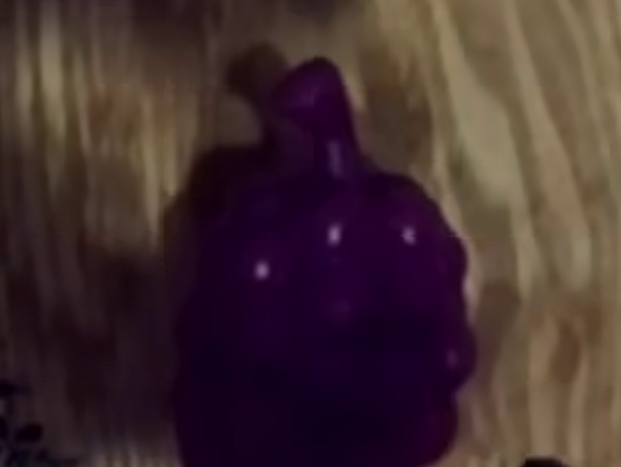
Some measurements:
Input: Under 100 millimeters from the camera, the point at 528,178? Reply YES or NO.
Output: NO
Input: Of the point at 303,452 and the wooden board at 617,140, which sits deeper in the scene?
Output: It's the wooden board at 617,140.
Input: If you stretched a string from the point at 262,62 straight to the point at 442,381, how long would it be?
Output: Roughly 9.9 centimeters in a straight line.
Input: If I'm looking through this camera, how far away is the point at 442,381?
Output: The point at 442,381 sits about 21.5 centimeters away.
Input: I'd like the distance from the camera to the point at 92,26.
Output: It's roughly 23.7 centimeters from the lens.
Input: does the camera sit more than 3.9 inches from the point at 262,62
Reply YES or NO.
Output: YES
